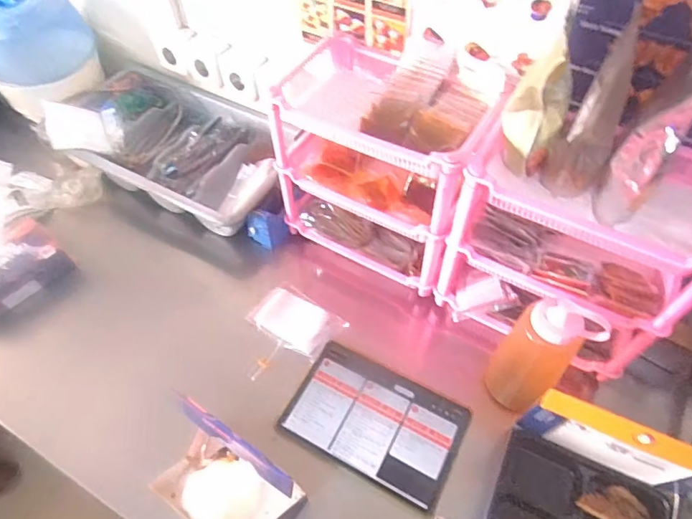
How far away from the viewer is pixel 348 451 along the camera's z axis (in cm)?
69.6

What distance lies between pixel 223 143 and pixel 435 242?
0.516 meters

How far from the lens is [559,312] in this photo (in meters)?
0.567

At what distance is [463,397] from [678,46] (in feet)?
2.148

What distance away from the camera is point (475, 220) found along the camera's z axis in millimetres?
712

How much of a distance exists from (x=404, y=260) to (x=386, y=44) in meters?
0.351

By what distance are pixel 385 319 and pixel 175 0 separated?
73.8 cm

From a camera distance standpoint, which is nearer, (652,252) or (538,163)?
(652,252)

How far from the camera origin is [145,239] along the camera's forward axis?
950 millimetres

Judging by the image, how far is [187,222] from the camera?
97.8cm

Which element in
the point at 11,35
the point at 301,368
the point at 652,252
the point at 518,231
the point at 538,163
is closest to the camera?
the point at 652,252

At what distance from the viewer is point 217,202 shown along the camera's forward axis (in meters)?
0.947

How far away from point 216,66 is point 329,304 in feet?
1.681

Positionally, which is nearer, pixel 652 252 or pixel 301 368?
pixel 652 252

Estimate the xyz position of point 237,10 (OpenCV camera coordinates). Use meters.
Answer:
(-0.211, -0.482, 0.933)

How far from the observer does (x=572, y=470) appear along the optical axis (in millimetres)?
680

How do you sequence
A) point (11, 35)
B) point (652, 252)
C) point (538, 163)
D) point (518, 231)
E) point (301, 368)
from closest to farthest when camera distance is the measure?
point (652, 252) < point (538, 163) < point (518, 231) < point (301, 368) < point (11, 35)

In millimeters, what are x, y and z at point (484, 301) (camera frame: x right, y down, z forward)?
(220, 67, 763)

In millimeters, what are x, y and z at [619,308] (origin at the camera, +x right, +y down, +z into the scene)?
(348, 63, 608)

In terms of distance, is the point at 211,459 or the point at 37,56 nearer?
the point at 211,459

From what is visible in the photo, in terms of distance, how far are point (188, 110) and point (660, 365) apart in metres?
1.014

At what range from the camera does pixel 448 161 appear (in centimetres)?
58.1

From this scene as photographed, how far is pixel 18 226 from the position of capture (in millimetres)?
861
